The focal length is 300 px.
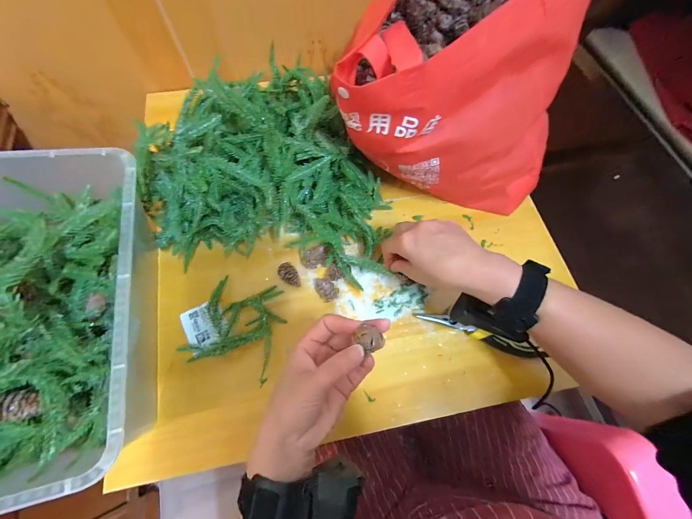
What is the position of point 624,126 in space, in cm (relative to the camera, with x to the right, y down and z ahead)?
(49.1, -23.4, 53.1)

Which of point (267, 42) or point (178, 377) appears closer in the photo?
point (178, 377)

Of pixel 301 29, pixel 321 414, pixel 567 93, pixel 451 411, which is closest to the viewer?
pixel 321 414

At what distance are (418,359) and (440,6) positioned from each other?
1.559 ft

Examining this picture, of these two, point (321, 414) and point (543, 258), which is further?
point (543, 258)

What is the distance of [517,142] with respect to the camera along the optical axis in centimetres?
38.3

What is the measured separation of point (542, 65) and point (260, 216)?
14.83 inches

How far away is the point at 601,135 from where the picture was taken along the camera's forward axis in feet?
1.910

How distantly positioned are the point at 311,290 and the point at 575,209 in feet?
2.179

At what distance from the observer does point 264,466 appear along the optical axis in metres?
0.238

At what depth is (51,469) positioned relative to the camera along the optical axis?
21.7 centimetres

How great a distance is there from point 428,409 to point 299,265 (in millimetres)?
240

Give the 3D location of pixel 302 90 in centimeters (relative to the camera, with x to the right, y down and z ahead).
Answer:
(-6.0, -23.2, 41.3)

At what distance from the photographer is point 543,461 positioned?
14.78 inches

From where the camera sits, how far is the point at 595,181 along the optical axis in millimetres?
623

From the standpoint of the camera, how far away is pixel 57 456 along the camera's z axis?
221mm

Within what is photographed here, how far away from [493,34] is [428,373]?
0.360 metres

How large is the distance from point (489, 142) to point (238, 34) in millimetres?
457

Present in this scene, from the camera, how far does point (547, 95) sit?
1.222 feet

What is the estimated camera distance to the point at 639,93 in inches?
20.36

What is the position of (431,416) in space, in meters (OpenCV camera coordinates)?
(0.098, 0.181, 0.346)

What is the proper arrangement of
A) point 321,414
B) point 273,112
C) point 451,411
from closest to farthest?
point 321,414 < point 451,411 < point 273,112

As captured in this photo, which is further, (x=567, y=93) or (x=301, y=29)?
(x=567, y=93)
